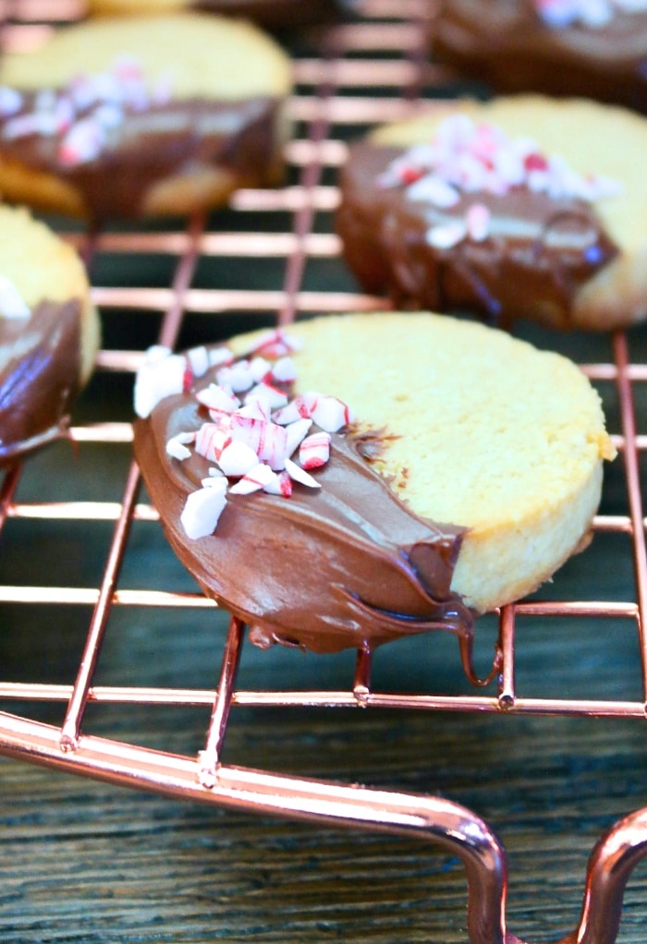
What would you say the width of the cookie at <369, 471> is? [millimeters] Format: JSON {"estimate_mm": 51}
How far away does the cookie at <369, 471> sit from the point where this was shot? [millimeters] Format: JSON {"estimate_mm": 183}
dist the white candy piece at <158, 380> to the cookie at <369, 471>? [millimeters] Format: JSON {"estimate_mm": 31}
